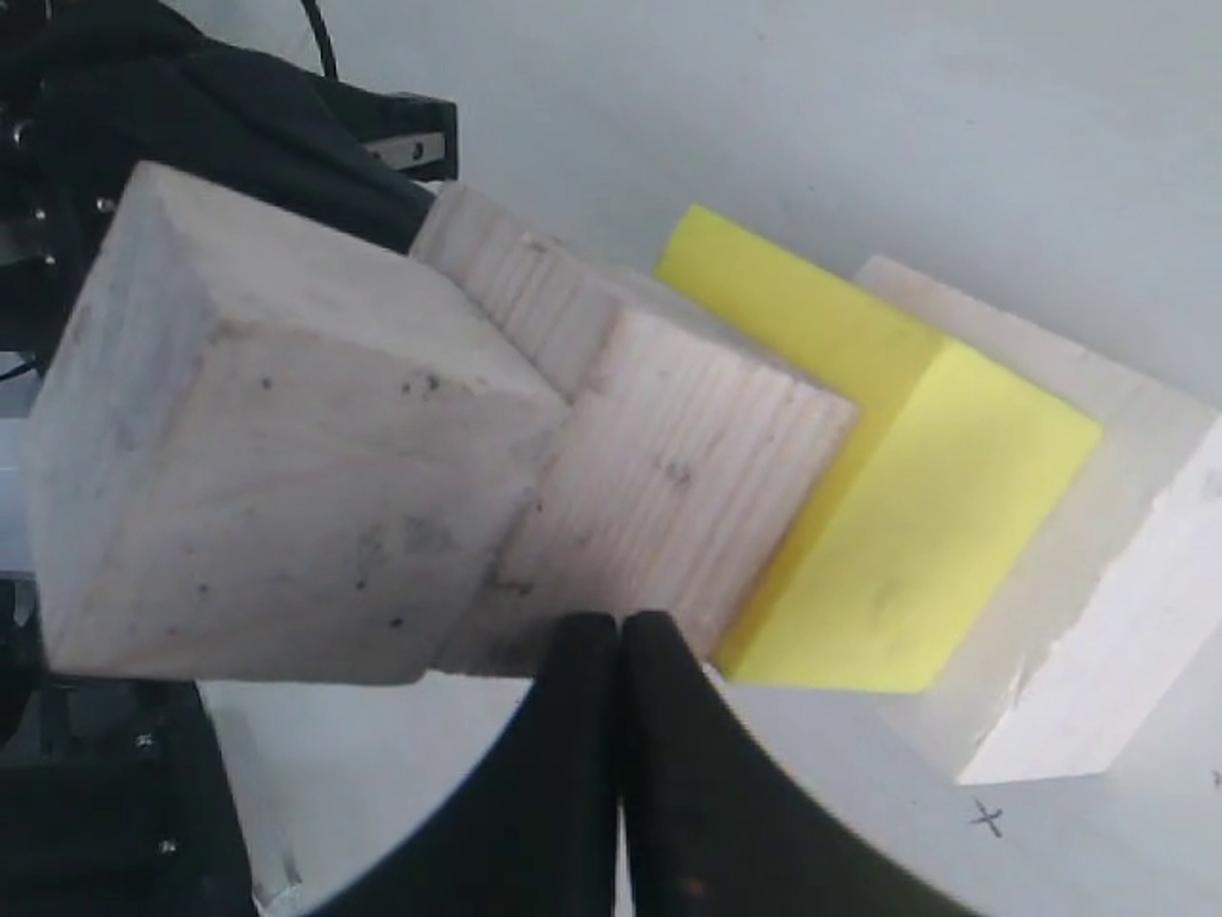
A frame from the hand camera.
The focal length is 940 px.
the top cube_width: 5 centimetres
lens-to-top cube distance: 9 centimetres
